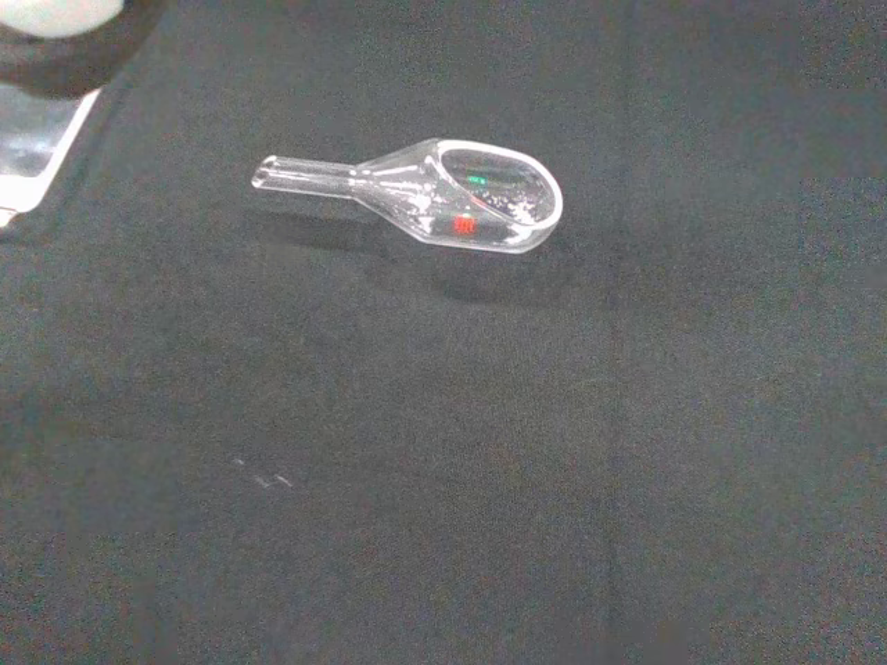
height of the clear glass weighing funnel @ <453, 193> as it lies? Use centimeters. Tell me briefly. It's 2.7 cm tall.
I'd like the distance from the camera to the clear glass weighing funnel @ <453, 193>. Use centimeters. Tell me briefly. Roughly 29.2 cm.
